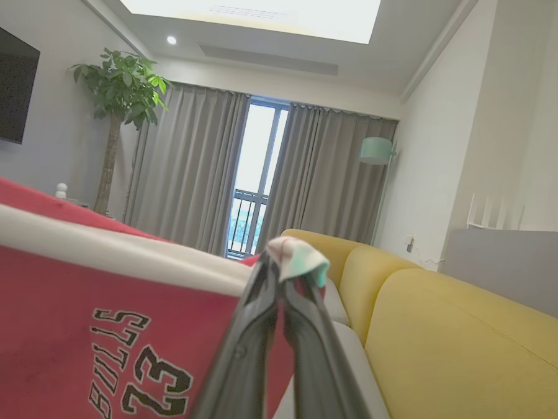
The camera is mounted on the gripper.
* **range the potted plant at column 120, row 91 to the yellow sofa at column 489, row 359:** 3.30 m
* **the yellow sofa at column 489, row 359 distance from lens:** 0.50 m
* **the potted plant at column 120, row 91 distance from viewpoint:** 2.89 m
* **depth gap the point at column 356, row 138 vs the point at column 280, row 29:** 0.69 m
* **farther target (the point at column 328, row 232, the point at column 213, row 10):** the point at column 328, row 232
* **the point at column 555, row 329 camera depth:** 0.49 m
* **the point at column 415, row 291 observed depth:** 0.96 m
